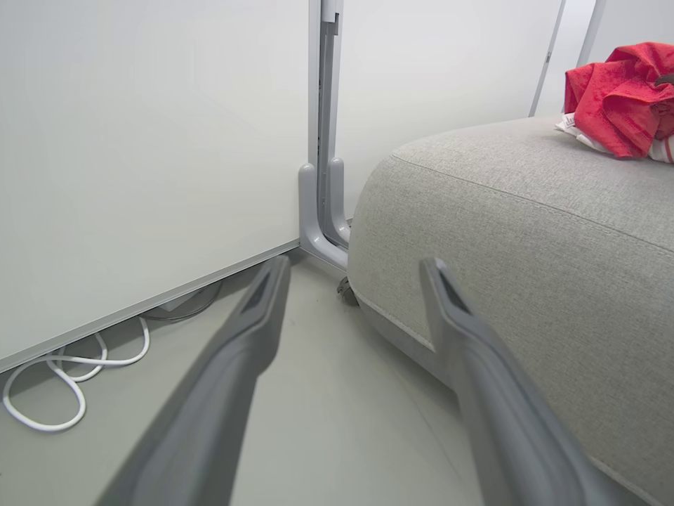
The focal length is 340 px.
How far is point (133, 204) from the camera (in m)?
0.464
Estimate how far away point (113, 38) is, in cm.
37.7
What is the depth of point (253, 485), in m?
0.389
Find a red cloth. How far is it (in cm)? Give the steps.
Location: (630, 111)
Opposite edges: (643, 156), (659, 43)
Apparent span = √((659 − 643)² + (156 − 43)²) = 114 px
True span ≈ 12.3 cm
Depth = focal length × true span / apparent span = 340 × 12.3 / 114 = 36.7 cm
